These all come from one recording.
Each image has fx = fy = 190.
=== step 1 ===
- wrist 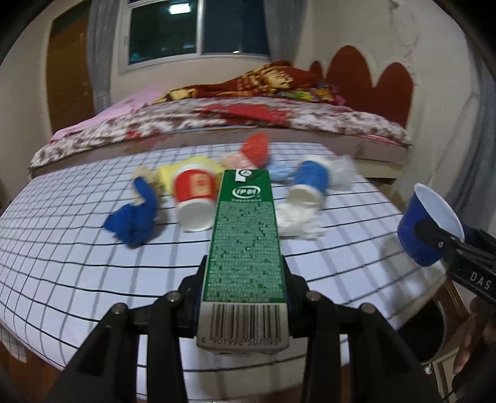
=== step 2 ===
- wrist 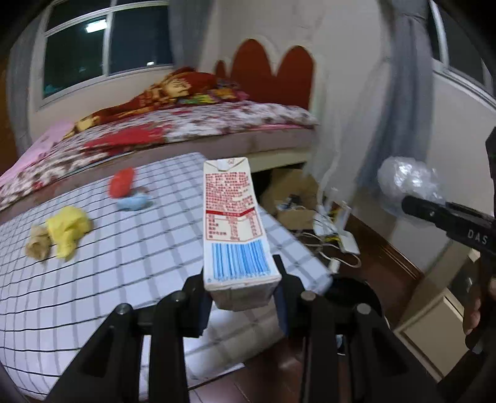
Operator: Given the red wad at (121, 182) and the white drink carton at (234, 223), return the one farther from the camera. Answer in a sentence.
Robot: The red wad is further away.
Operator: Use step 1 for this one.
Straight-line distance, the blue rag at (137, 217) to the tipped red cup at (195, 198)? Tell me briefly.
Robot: Looks like 7.8cm.
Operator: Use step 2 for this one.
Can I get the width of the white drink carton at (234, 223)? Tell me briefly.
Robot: Around 3.4cm, I'd say.
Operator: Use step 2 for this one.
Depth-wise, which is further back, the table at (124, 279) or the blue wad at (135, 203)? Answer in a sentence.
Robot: The blue wad, it's more distant.
